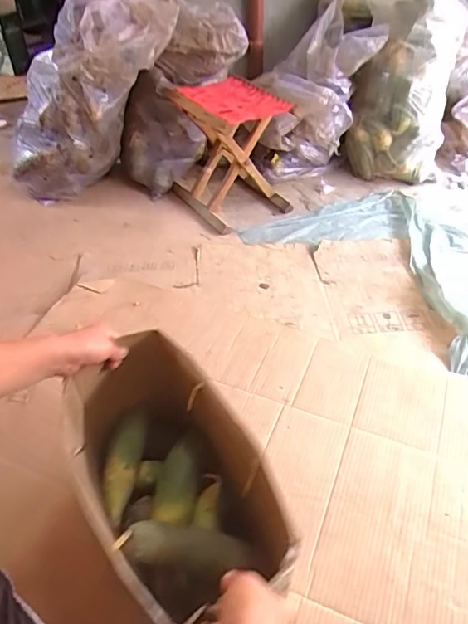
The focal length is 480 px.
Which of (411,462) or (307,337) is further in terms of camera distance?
(307,337)

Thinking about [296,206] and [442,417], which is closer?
[442,417]

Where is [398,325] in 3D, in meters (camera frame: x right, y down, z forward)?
(0.380, 0.032, 1.098)

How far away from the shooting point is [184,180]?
5.454ft

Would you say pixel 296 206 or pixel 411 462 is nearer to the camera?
pixel 411 462

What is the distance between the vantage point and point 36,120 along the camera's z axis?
1407 millimetres

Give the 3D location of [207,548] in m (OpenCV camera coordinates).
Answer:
(-0.032, 0.285, 0.573)

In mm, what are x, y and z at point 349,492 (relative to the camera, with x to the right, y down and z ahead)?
(193, 302, 794)

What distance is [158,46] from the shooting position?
4.622ft

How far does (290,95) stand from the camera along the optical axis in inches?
62.53

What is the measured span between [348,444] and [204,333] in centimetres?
38.2

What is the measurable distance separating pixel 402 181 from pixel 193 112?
77.5 centimetres

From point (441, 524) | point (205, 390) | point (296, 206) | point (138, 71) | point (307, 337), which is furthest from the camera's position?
point (296, 206)

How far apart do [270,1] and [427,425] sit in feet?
5.108

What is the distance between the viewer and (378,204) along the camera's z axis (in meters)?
1.512

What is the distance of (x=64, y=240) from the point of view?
4.551 feet

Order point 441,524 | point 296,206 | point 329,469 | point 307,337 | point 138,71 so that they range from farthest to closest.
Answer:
point 296,206 > point 138,71 > point 307,337 > point 329,469 > point 441,524

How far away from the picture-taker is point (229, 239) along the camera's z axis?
1356mm

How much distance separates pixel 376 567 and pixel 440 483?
7.23 inches

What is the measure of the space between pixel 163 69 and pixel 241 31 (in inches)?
10.34

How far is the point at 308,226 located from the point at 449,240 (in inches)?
15.77

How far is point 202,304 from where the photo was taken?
3.728ft

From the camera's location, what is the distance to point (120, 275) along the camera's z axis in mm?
1261
